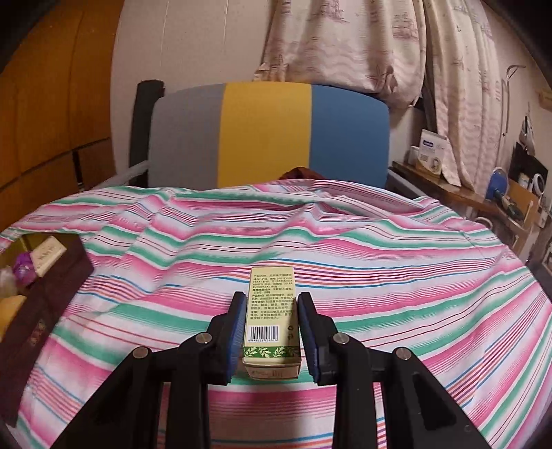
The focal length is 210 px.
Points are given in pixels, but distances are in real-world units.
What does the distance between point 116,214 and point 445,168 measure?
1.37 meters

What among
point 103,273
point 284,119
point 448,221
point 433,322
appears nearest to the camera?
point 433,322

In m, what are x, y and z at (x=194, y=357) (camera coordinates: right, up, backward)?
(-0.027, -0.042, -0.062)

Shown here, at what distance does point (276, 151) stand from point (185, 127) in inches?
16.60

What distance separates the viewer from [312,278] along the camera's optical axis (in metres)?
0.23

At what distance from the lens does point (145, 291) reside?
0.20m

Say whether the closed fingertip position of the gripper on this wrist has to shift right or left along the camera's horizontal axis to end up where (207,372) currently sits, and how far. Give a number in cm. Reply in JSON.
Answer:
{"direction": "left", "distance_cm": 2.4}

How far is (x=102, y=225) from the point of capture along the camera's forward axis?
0.991 feet

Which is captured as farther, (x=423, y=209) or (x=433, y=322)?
(x=423, y=209)

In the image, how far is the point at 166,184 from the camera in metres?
0.87

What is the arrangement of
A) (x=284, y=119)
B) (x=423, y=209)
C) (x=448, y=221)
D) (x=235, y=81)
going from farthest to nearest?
(x=235, y=81)
(x=284, y=119)
(x=423, y=209)
(x=448, y=221)

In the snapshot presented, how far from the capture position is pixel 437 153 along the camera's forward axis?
779 millimetres

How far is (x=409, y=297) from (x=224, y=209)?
31.4cm

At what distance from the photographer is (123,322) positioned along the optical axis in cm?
14.3

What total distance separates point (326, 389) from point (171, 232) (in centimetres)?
28.5

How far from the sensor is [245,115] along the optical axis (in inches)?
29.91

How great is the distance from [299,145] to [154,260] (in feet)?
2.41

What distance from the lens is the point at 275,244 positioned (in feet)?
0.88

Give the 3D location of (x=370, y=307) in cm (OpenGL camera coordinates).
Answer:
(10.3, -7.1, -19.5)

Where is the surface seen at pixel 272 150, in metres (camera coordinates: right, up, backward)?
(0.004, 0.360, -0.802)

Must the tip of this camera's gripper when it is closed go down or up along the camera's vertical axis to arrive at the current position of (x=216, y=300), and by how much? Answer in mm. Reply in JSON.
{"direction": "down", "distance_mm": 22}

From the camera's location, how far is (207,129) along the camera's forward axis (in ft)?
2.56

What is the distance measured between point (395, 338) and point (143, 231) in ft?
1.11

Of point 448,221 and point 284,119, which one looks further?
point 284,119

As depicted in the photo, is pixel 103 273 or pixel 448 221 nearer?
pixel 103 273

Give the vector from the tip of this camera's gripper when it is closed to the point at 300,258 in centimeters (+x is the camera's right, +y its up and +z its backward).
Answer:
(3.3, 1.5, -11.5)

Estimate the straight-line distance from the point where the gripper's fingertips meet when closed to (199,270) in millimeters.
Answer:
127
